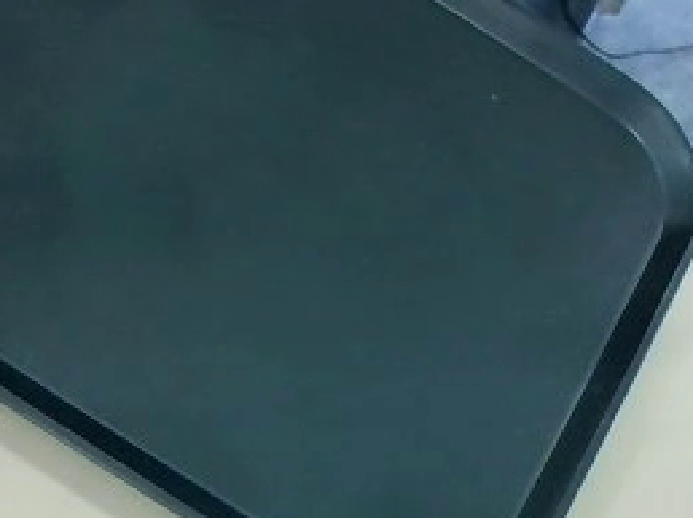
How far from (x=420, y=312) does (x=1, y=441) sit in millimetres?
168

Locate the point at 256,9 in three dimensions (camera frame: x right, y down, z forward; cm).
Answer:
(-3.9, -11.0, 41.8)

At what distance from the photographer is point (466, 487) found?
1.185ft

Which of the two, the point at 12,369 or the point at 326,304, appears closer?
the point at 12,369

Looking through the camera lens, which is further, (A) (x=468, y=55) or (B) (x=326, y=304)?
(A) (x=468, y=55)

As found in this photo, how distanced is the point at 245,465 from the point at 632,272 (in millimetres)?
184

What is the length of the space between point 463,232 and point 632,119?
104 millimetres

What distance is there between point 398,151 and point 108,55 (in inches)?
5.06

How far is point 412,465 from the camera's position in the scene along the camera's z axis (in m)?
0.360

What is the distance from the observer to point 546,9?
1.466 metres

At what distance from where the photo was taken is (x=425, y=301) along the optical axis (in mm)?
384

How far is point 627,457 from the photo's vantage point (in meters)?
0.381

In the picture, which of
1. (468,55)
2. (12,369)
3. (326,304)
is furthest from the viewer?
(468,55)

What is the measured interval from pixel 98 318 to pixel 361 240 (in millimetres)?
108

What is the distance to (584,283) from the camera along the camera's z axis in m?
0.400

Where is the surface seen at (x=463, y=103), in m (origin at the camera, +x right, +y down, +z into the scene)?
(0.050, -0.069, 0.419)

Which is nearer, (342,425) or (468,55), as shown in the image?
(342,425)

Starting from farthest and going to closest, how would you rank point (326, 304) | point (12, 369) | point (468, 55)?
point (468, 55)
point (326, 304)
point (12, 369)

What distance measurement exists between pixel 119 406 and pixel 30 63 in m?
0.152

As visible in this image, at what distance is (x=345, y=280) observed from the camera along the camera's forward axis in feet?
1.250

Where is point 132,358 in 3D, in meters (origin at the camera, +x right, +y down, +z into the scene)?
(-0.080, 0.036, 0.356)

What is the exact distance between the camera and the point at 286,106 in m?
0.403

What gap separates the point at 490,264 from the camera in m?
0.394
